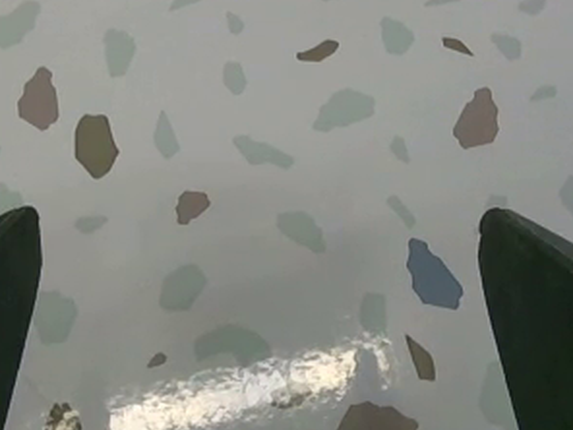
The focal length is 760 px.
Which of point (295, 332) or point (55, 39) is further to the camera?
point (55, 39)

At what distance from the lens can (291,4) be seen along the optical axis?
244 mm

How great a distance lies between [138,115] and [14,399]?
0.085 m

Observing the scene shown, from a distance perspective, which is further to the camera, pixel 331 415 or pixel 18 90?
pixel 18 90

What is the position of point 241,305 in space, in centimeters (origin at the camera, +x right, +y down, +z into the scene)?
(-1.2, 2.4, 20.8)

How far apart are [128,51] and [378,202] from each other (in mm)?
89

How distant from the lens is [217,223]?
0.215m

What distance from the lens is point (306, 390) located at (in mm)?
202

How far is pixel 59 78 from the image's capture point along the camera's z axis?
22.7cm

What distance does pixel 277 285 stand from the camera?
0.691 ft

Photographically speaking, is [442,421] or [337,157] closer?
[442,421]

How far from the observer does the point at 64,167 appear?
21.7 centimetres

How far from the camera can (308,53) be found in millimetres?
238

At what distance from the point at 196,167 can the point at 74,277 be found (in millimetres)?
46

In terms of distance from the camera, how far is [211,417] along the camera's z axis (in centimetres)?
19.7

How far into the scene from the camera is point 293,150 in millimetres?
225

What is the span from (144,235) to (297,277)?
0.044 m

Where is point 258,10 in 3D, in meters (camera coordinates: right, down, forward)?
(-0.009, -0.066, 0.242)

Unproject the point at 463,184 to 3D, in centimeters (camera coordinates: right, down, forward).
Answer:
(5.2, -0.9, 22.7)

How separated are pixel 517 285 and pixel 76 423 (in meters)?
0.118

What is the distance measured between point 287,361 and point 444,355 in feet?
0.138
